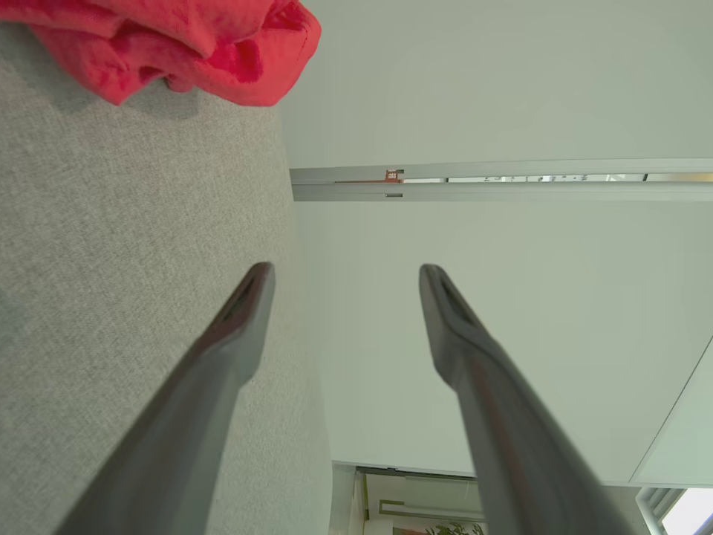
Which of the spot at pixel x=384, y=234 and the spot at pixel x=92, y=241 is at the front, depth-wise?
spot at pixel x=92, y=241
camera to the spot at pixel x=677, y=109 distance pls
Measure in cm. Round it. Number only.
61
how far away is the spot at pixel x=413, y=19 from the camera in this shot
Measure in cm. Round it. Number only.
58
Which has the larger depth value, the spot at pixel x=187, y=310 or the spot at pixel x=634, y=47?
spot at pixel x=634, y=47
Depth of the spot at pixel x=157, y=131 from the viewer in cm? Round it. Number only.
17
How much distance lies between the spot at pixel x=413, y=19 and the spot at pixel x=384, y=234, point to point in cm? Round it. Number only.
40
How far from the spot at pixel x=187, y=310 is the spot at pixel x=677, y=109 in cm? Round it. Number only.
81
